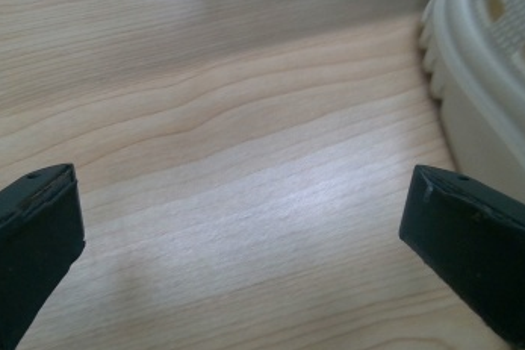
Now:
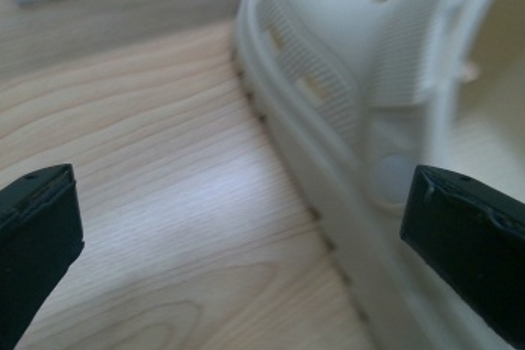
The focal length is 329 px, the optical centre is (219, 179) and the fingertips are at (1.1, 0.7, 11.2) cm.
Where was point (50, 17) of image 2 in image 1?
[237, 2]
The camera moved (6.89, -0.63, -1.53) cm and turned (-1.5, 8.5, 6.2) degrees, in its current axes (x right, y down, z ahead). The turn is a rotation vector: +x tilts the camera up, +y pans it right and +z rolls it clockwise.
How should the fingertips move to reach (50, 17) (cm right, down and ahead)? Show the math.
Same point in image 1: (237, 2)
Lens distortion: small
Corrected for the turn = (237, 2) rotated by (1.5, -8.5, -6.2) degrees = (168, -9)
Disparity in x = 168 - 50 = 118 px
Pixels from centre = 168 - 219 = -51 px
Depth = (focal length * move right - pixels from centre * move ahead) / disparity = (329 * 6.89 - (-51) * (-1.53)) / 118 = (2266.81 - 78.03) / 118 = 2188.78 / 118 = 18.5 cm
Right of the camera: about -9.6 cm
Down from the camera: about -9.2 cm
From the fingertips = (right, down, depth) - fingertips = (-9.6, -9.2, 18.5) - (1.1, 0.7, 11.2) = (-10.7, -9.9, 7.3) cm
Between the fingers? no
